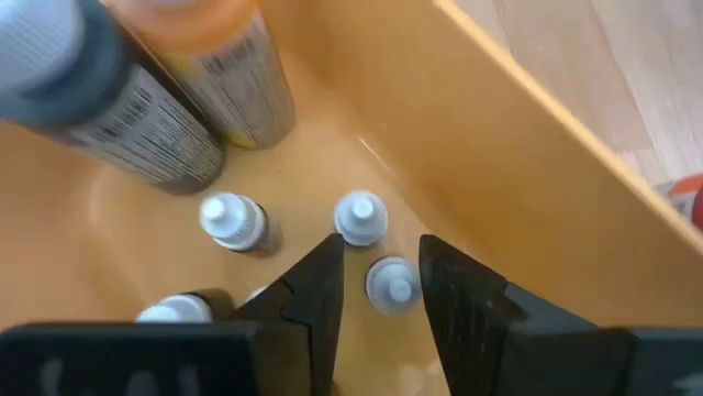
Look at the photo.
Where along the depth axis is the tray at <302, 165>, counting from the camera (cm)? 15.7cm.
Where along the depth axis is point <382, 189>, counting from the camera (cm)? 15.4cm.
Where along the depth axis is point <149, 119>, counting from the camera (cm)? 10.2cm.
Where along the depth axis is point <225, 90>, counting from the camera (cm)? 11.2cm.
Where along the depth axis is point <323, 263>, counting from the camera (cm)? 8.3cm.
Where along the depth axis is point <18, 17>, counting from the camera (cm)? 6.5cm.
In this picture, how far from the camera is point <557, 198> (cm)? 9.0cm.
